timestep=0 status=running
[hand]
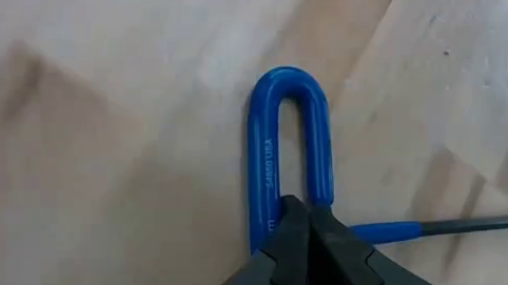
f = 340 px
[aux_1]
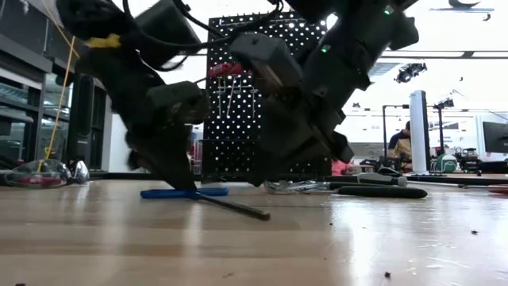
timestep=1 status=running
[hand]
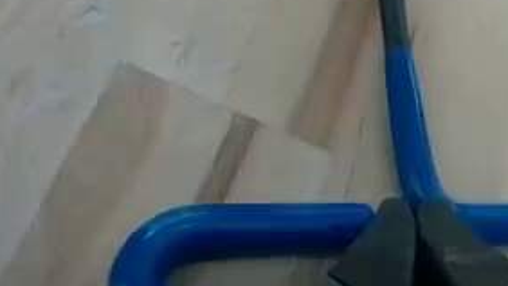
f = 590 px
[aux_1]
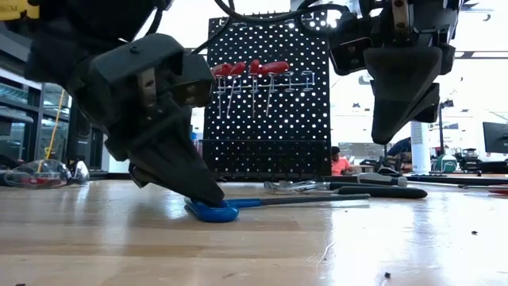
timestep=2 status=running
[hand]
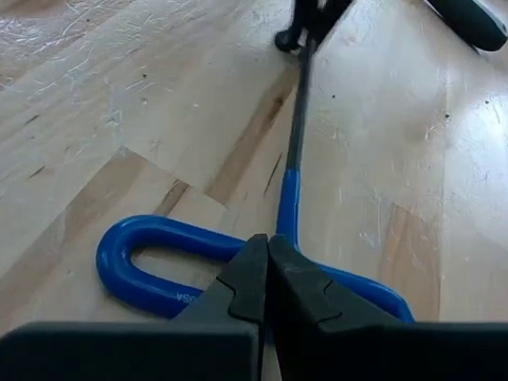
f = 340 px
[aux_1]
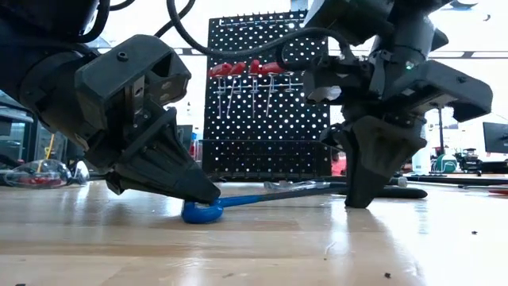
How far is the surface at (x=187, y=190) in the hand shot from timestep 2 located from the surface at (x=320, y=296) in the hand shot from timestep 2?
approximately 0.07 m

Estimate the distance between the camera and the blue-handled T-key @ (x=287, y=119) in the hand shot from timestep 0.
approximately 0.10 m

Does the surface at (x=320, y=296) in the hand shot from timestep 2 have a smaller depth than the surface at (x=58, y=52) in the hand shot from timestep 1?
yes

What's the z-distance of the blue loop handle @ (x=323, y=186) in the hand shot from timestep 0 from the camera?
approximately 0.10 m

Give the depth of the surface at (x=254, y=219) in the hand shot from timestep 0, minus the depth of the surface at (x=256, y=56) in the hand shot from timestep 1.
-0.04 m

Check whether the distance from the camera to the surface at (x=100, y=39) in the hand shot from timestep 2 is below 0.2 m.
yes

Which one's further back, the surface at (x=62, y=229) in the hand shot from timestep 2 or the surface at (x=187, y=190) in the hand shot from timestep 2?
the surface at (x=187, y=190) in the hand shot from timestep 2

